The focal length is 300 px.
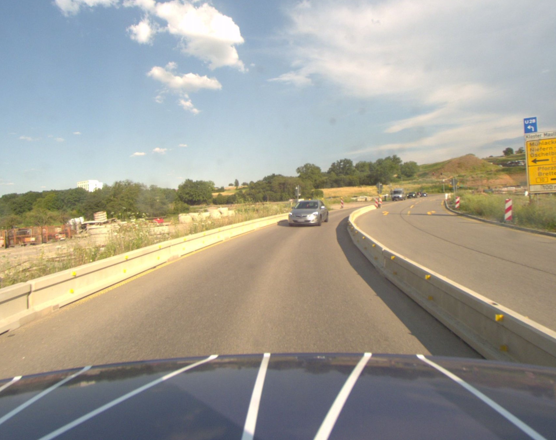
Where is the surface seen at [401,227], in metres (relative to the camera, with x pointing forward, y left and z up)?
(15.96, -6.43, -0.37)

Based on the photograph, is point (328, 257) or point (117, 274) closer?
point (117, 274)

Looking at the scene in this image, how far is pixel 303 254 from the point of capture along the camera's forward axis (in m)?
8.93

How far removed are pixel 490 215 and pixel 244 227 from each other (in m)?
15.6

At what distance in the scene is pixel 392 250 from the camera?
9405 millimetres

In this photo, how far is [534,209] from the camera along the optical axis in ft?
48.2

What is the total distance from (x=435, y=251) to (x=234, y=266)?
19.9ft

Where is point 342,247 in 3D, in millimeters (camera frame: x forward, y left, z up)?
(10013, -2088, -895)

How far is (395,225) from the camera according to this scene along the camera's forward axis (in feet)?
56.1

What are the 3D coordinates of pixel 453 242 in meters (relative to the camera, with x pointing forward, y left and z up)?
(10.95, -6.21, -0.79)

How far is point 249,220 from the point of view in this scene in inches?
649

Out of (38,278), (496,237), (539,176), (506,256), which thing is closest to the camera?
(38,278)

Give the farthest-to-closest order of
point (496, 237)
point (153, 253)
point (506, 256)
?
point (496, 237) > point (506, 256) > point (153, 253)

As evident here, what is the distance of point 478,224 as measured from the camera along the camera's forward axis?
53.6ft

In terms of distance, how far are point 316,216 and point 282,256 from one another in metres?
8.56

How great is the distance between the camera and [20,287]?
520 cm

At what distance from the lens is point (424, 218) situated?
2051cm

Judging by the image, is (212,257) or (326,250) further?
(326,250)

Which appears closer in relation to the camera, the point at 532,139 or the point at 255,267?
the point at 255,267

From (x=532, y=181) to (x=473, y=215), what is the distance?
3.97 metres

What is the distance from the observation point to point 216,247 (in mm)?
10508

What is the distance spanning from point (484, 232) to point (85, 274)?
14.8m

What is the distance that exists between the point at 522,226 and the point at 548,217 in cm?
106
